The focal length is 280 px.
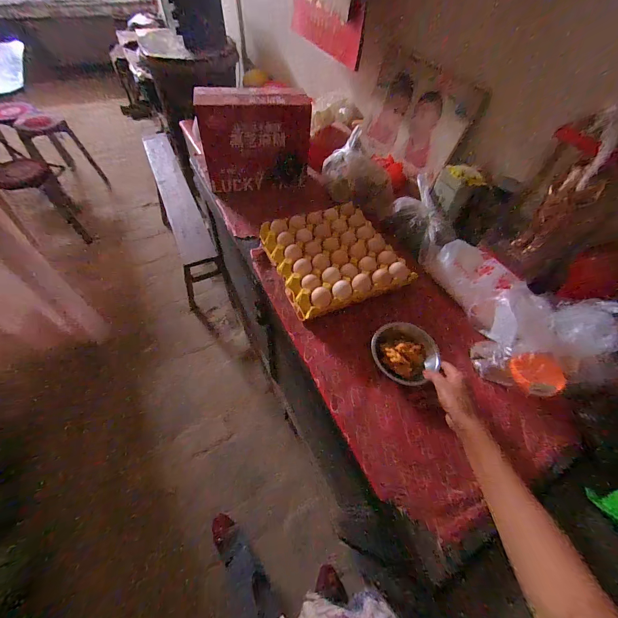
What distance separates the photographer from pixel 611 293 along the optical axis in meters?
0.491

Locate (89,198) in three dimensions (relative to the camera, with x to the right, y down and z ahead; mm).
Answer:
(-1644, -824, 2117)

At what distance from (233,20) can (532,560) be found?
7.519ft

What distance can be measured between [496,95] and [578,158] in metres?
0.251

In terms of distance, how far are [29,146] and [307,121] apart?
2261 mm

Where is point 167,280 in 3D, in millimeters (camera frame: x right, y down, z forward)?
(-736, -151, 1473)

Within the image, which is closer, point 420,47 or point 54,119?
point 420,47

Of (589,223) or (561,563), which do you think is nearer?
(561,563)

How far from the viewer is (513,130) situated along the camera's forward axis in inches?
24.09

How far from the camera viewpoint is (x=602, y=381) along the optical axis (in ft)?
1.586

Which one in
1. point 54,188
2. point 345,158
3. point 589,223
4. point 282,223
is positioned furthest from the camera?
point 54,188

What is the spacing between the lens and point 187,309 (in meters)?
1.528

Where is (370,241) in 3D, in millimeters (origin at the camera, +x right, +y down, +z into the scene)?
(151, -166, 693)

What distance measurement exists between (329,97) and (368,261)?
886mm

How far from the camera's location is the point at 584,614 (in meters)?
0.280

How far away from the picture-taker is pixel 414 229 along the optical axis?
724 mm

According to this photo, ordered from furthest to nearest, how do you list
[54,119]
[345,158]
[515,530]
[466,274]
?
[54,119] > [345,158] > [466,274] > [515,530]

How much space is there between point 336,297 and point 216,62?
1861 mm

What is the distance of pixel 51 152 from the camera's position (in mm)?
1974

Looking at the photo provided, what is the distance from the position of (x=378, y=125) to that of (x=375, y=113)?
52mm

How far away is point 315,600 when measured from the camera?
18.70 inches

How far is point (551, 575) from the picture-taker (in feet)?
1.008
